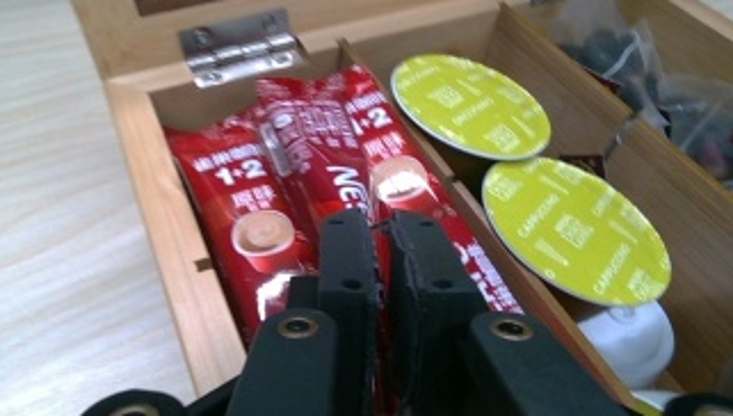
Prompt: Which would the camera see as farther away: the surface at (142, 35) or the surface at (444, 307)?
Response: The surface at (142, 35).

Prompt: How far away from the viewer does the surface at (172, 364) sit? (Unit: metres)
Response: 0.17 m.

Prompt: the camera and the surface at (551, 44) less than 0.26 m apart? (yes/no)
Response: Yes.

